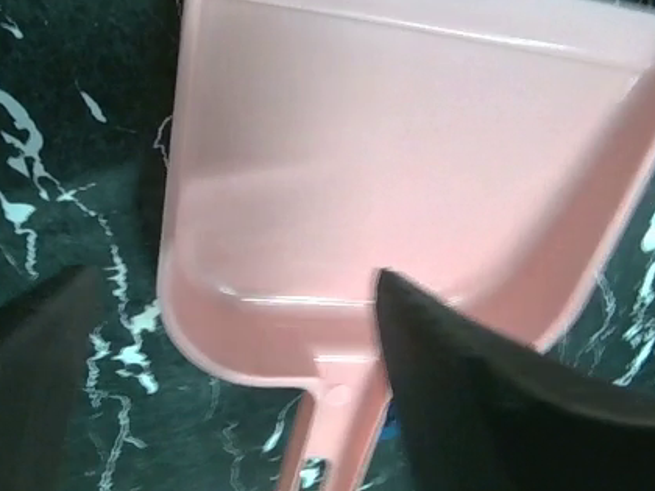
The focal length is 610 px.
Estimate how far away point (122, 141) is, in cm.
17.3
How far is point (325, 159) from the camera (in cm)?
18.2
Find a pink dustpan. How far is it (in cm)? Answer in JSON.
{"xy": [457, 131], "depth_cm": 18.3}
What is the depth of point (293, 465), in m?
0.224
